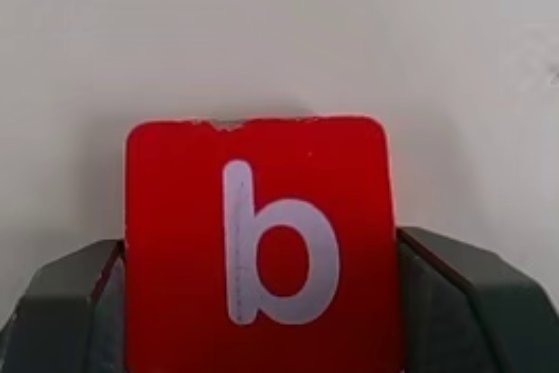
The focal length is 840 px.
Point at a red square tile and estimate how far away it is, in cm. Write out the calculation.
Pixel: (259, 223)
Opposite edges: (128, 256), (395, 248)
Span in pixels = sqrt((395 - 128)^2 + (256 - 248)^2) = 267 px
Physical span ≈ 3.1 cm
Depth = focal length * physical span / span in pixels = 840 * 3.1 / 267 = 9.8 cm
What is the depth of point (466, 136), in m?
0.118
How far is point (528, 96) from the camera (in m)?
0.119
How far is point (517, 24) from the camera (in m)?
0.121
